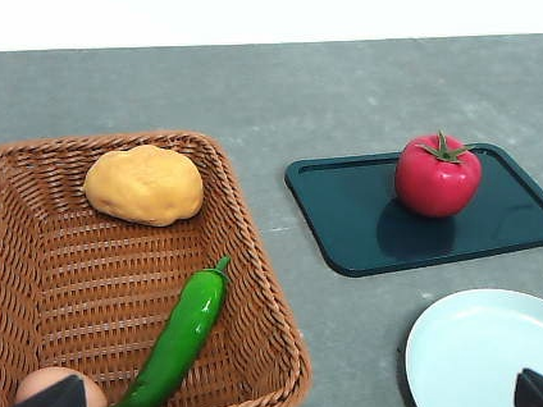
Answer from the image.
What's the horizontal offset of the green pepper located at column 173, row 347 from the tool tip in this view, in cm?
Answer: Left by 8.7 cm
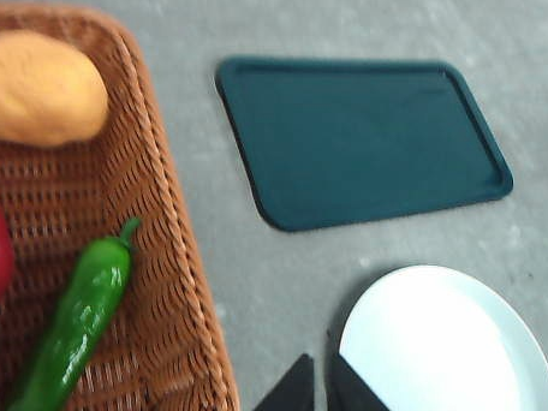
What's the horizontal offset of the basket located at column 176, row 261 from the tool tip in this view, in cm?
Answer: Left by 8.2 cm
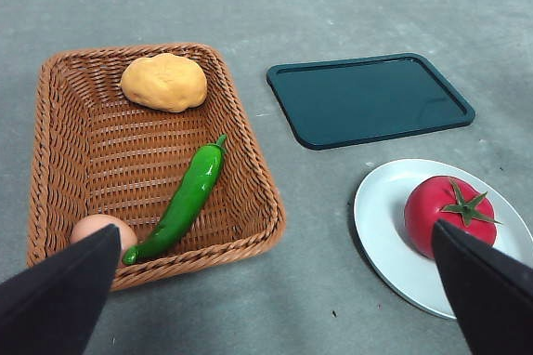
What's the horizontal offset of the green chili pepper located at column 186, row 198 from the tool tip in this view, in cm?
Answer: Left by 8.5 cm
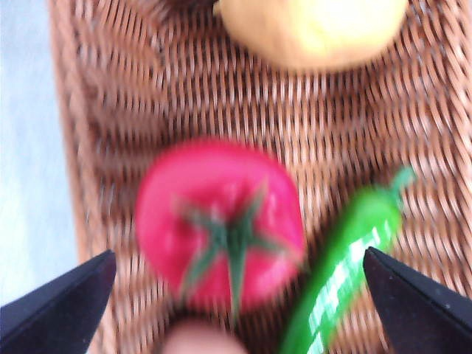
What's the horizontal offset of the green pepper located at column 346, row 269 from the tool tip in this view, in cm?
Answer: Right by 5.7 cm
